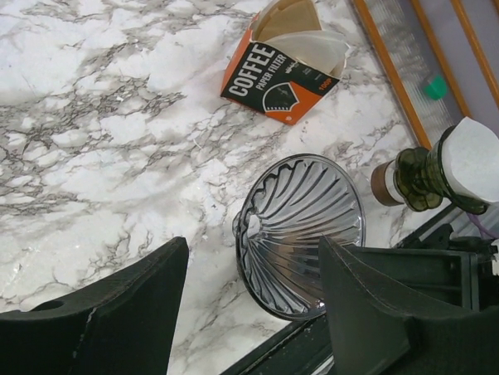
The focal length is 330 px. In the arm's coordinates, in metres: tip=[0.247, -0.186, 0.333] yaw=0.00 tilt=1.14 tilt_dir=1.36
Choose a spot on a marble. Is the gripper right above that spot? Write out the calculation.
Marble: at (126, 155)
Where the gripper would land: (164, 264)
Offset right in the picture ≈ -0.060 m
Offset up in the picture ≈ 0.143 m
Picture right, in the arm's axes = (cos(yaw), sin(yaw)) = (cos(0.00), sin(0.00)) = (1.000, 0.000)
Picture up, in the arm's axes = (-sin(yaw), cos(yaw)) = (0.000, 1.000)
Move = offset right × picture right + offset up × picture up = -0.060 × (1.000, 0.000) + 0.143 × (0.000, 1.000) = (-0.060, 0.143) m
Goal = tip + move = (0.247, -0.186) + (-0.060, 0.143) = (0.187, -0.043) m
Length of the move = √((-0.060)² + 0.143²) = 0.155 m
Lined up (within 0.02 m)? 0.155 ≥ 0.02, so no
